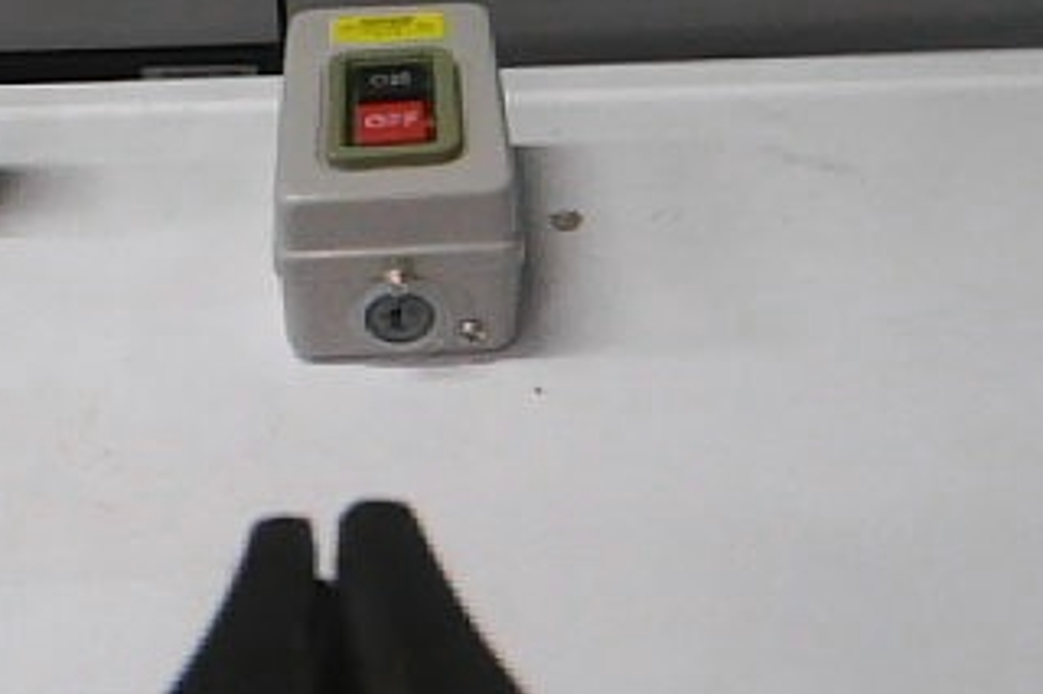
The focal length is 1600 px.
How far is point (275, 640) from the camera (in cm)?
9.1
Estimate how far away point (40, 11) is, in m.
0.526
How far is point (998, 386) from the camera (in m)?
0.371
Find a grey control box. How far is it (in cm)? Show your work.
Location: (399, 249)
Endpoints: (275, 187), (516, 176)
Span in pixels = √((516 - 275)² + (187 - 176)²) = 241 px
Actual span ≈ 5.6 cm
Depth = focal length · actual span / span in pixels = 1600 · 5.6 / 241 = 37.2 cm
